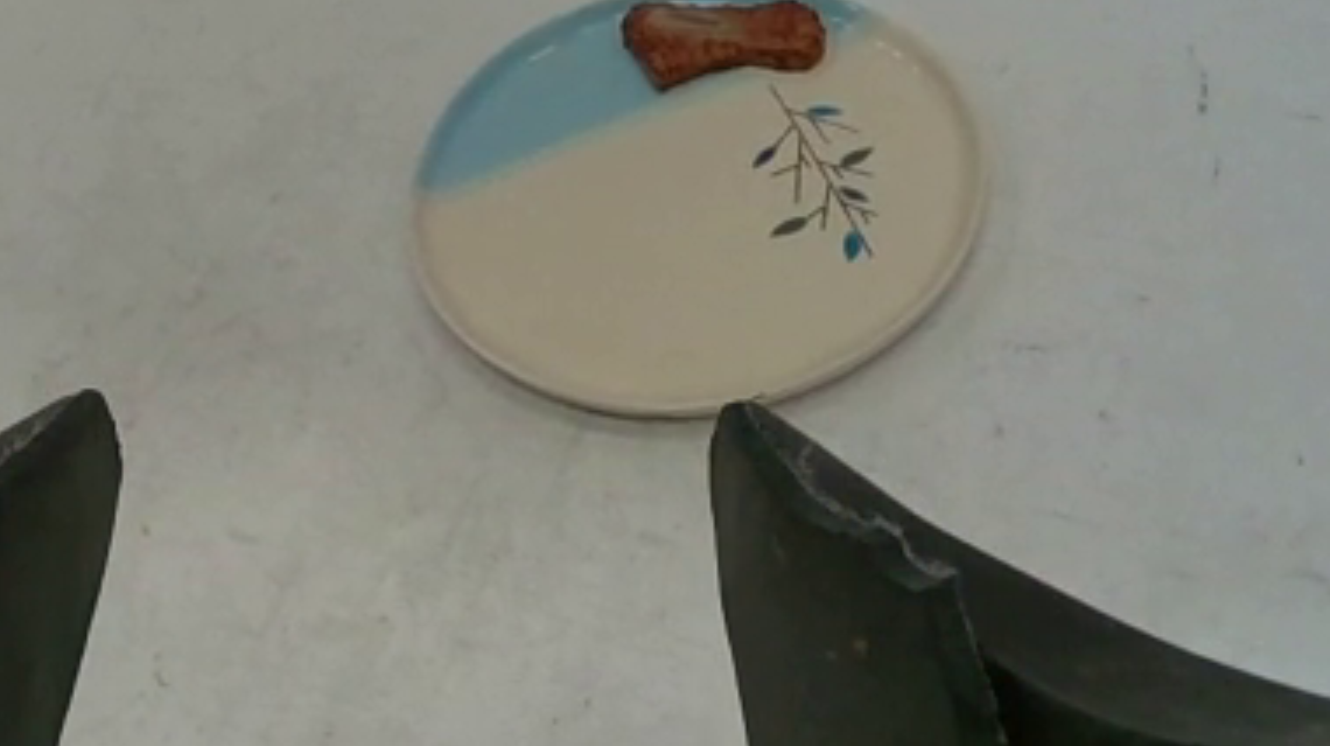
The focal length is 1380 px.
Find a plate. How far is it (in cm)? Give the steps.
Location: (694, 246)
Edge pixels: (419, 255), (977, 139)
Span in the image = √((977 − 419)² + (255 − 139)²) = 570 px
Real span ≈ 20.5 cm
Distance = focal length × real span / span in the image = 1380 × 20.5 / 570 = 49.6 cm
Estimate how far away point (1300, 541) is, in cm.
37.8
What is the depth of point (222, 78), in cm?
61.8
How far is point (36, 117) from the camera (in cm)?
63.3
